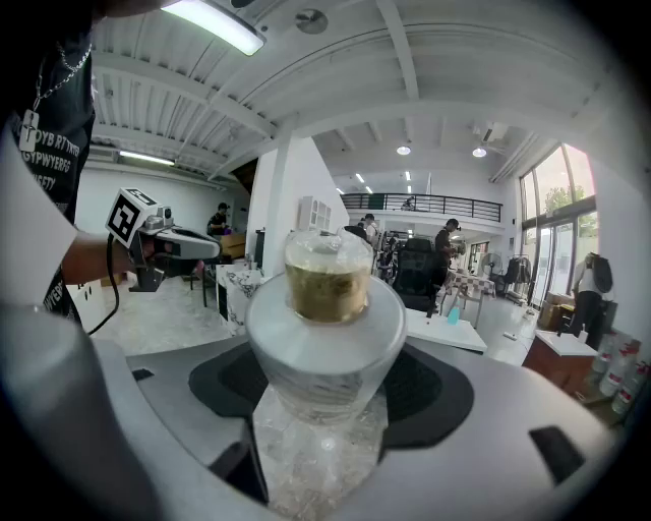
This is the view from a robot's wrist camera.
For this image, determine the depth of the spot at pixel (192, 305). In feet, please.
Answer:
Approx. 6.8 feet.
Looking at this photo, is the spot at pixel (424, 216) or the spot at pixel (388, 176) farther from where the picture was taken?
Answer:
The spot at pixel (388, 176).
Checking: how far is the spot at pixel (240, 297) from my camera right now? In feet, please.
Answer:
Approx. 5.5 feet.
